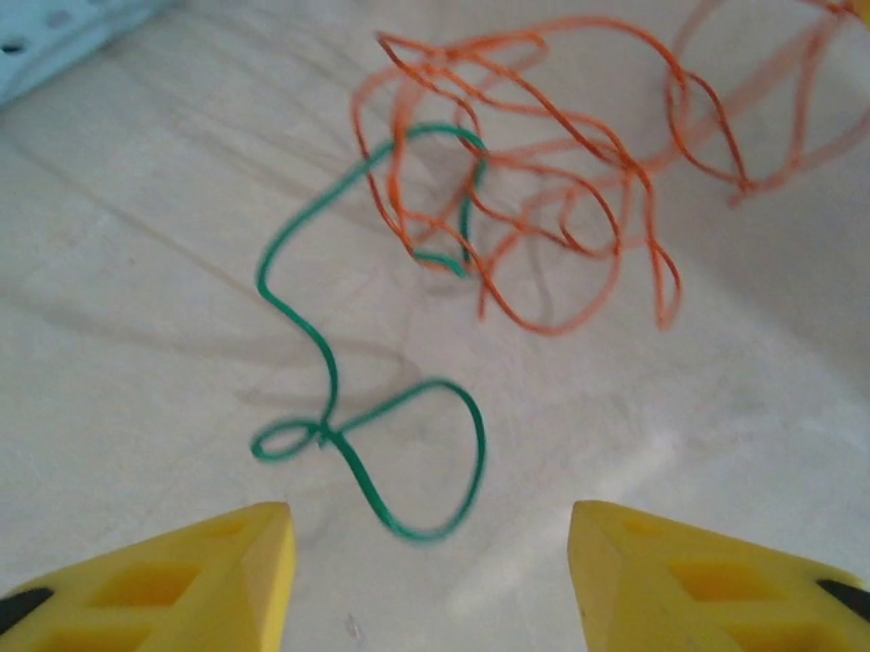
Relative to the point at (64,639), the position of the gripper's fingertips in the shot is higher.
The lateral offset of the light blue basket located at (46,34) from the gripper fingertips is 5 inches to the left.
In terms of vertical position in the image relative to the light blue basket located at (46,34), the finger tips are further down.
